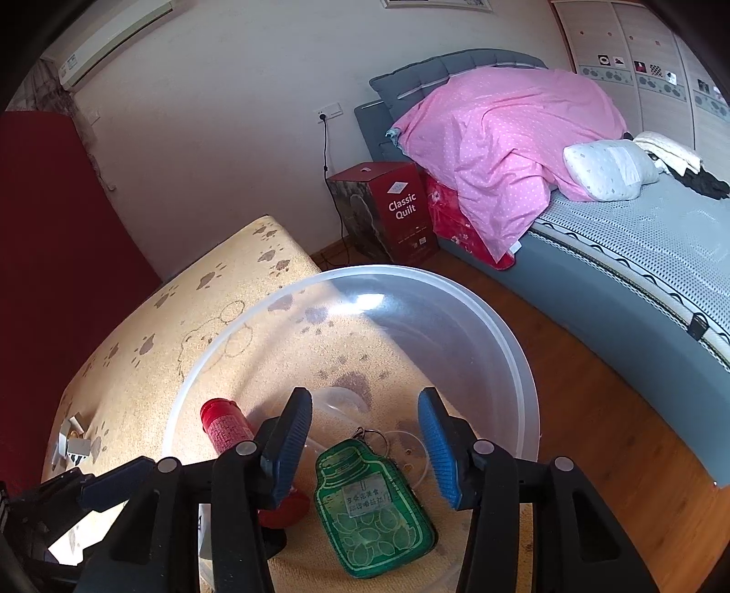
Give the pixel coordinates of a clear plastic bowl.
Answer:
(502,338)

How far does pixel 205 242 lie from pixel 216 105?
2.781ft

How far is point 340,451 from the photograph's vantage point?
12.1 cm

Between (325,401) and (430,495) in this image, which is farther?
(325,401)

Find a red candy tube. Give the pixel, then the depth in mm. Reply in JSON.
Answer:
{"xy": [224, 424], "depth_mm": 141}

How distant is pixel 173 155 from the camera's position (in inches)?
43.26

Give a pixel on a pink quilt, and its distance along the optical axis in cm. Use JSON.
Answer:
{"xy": [502, 146], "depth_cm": 71.2}

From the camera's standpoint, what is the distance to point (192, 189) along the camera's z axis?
1260 mm

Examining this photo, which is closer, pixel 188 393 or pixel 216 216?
pixel 188 393

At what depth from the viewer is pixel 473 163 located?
856 millimetres

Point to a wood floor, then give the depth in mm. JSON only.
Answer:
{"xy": [593, 392], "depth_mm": 673}

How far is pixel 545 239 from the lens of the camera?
771 millimetres

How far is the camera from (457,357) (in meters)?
0.16

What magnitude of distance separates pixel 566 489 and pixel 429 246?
1.45 m

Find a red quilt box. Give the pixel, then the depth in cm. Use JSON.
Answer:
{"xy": [402, 210], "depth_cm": 124.6}

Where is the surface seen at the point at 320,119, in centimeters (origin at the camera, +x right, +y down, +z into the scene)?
(-26.9, -119.2, 132.5)

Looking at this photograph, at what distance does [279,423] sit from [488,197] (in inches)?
41.62

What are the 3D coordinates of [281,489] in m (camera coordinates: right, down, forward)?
(-0.025, 0.049, 0.070)

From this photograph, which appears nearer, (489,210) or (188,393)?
(188,393)

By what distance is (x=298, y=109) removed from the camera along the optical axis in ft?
4.08

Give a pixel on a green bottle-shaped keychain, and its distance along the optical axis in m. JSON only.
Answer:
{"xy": [370, 507], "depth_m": 0.100}

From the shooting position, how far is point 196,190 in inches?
50.09

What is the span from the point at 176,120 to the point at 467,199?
5.237 feet
